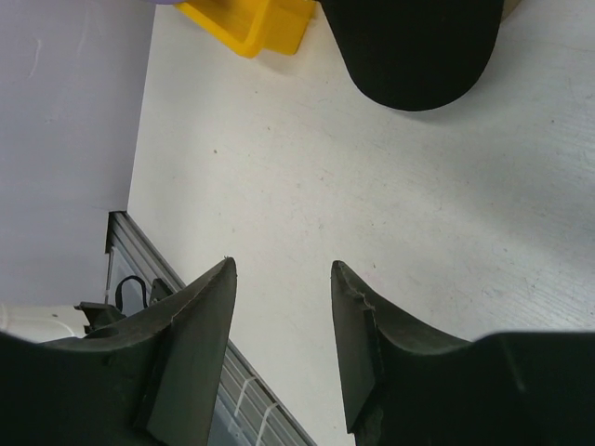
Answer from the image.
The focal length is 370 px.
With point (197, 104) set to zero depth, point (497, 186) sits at -26.0 centimetres.
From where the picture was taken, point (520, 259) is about 22.8 centimetres away.
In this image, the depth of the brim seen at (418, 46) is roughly 18.7 centimetres.
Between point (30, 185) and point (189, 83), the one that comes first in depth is point (189, 83).
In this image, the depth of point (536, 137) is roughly 21.8 centimetres.
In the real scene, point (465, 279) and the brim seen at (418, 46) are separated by 15.6 centimetres, point to point.
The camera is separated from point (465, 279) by 25.4 centimetres.
